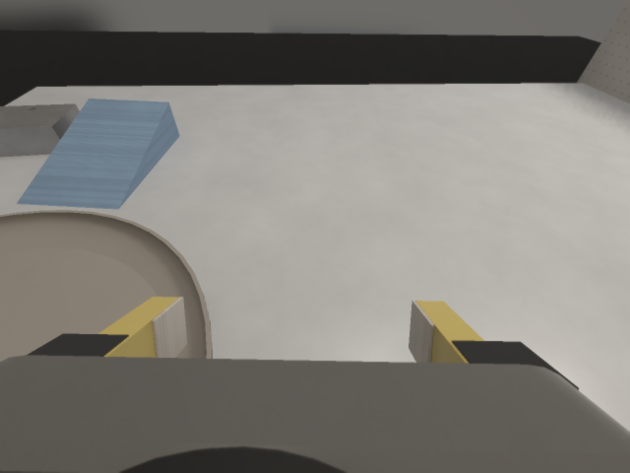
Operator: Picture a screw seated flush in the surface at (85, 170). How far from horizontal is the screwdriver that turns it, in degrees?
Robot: 74
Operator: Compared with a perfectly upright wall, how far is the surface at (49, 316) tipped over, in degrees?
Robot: 90
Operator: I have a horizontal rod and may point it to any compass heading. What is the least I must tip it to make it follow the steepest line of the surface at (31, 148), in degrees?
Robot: 90
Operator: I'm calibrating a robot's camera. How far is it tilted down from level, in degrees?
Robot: 45
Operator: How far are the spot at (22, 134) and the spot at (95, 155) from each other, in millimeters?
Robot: 86
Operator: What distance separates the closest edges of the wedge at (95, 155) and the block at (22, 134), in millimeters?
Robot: 11
